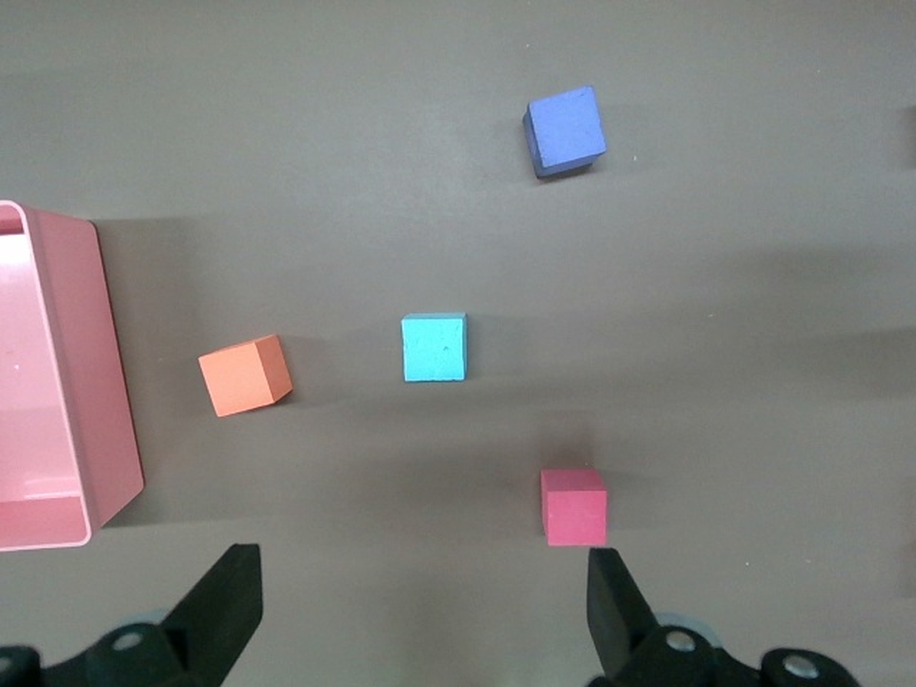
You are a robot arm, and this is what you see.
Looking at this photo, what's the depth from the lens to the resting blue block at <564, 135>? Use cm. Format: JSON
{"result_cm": 49.6}
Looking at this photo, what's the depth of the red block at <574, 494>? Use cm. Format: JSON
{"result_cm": 54.9}
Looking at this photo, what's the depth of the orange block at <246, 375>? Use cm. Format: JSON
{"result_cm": 53.4}
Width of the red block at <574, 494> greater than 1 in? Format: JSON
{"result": true}
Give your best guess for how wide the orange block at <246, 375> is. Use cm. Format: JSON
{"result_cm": 7.6}
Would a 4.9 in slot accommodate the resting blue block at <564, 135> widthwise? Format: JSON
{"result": true}
